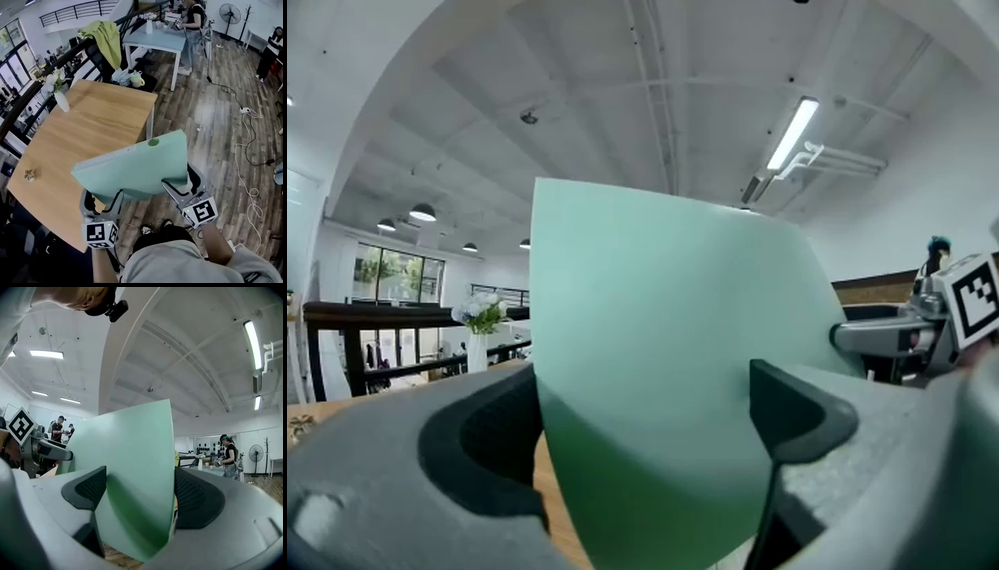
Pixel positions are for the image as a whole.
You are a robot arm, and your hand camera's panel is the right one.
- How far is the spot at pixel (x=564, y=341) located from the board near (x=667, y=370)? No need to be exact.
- 5 cm
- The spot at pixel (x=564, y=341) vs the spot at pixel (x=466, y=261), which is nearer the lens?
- the spot at pixel (x=564, y=341)
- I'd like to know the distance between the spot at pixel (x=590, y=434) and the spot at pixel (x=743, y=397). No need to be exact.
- 8 cm
